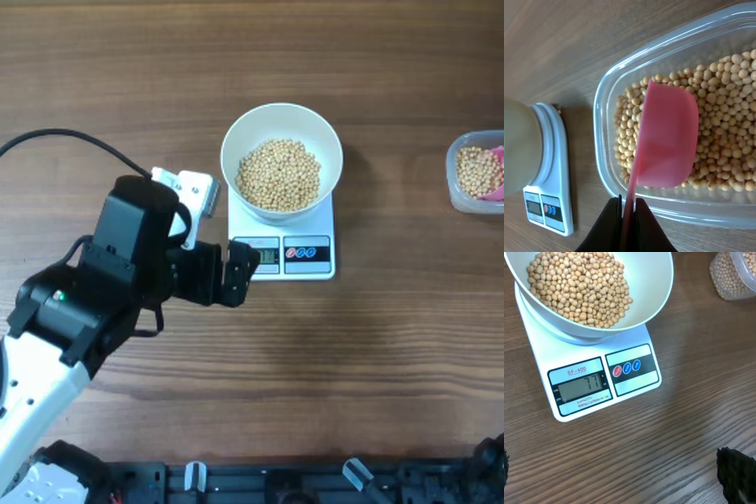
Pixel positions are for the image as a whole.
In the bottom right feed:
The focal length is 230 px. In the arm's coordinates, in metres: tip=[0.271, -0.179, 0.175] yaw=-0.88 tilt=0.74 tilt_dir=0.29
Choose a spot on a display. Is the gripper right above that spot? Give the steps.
Display: at (579, 383)
Spot straight below the gripper: (563, 439)
Offset right in the picture ≈ 0.013 m
Offset up in the picture ≈ 0.064 m
Picture right, in the arm's axes = (cos(yaw), sin(yaw)) = (cos(-0.88), sin(-0.88)) = (0.637, -0.771)
Picture up, in the arm's axes = (-sin(yaw), cos(yaw)) = (0.771, 0.637)
Move = offset right × picture right + offset up × picture up = 0.013 × (0.637, -0.771) + 0.064 × (0.771, 0.637) = (0.058, 0.031) m
Target = tip + move = (0.271, -0.179) + (0.058, 0.031) = (0.329, -0.148) m
Distance to move = √(0.058² + 0.031²) = 0.066 m
Lined up (within 0.02 m)? 0.066 ≥ 0.02, so no
